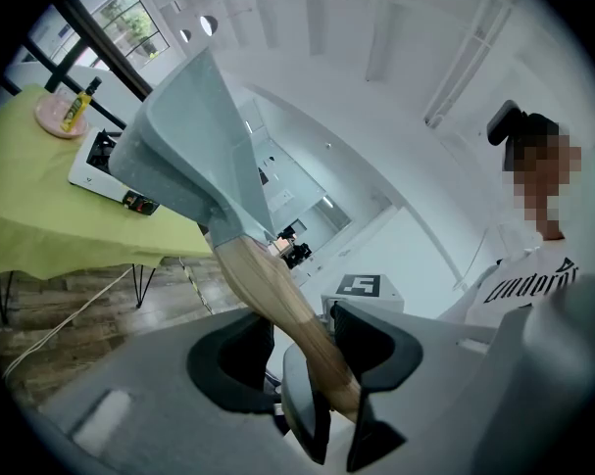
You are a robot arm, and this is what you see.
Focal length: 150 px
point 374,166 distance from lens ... 132.4 centimeters
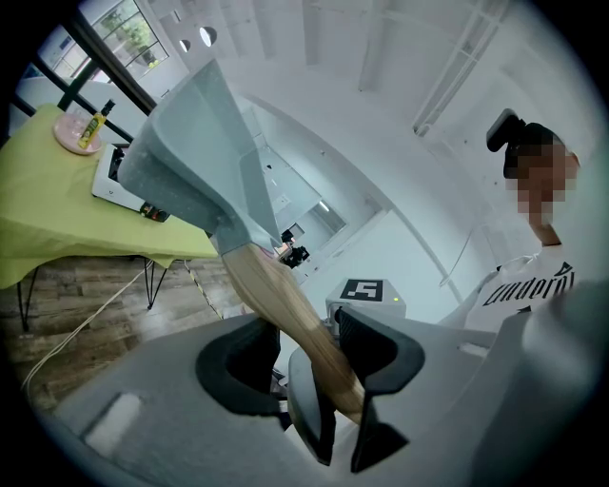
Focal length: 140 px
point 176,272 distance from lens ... 117.3 centimeters
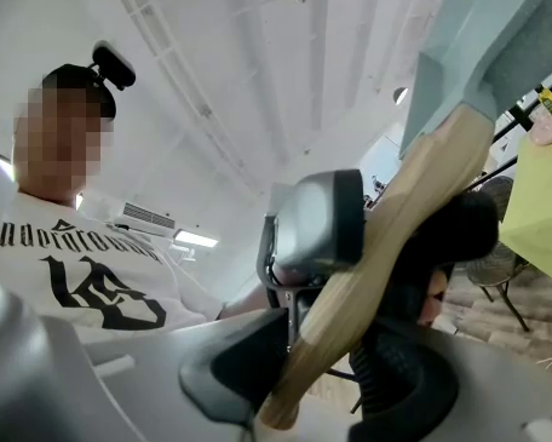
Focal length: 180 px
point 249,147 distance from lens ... 371.3 centimeters
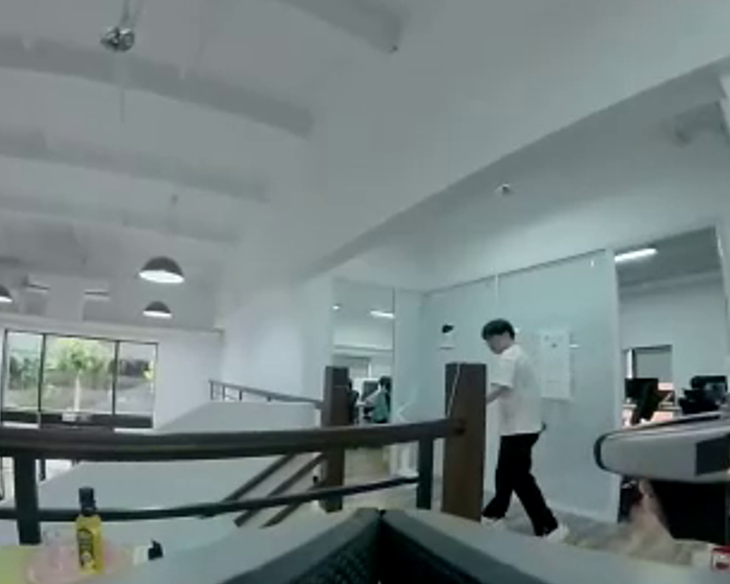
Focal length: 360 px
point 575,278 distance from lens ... 316.2 centimeters
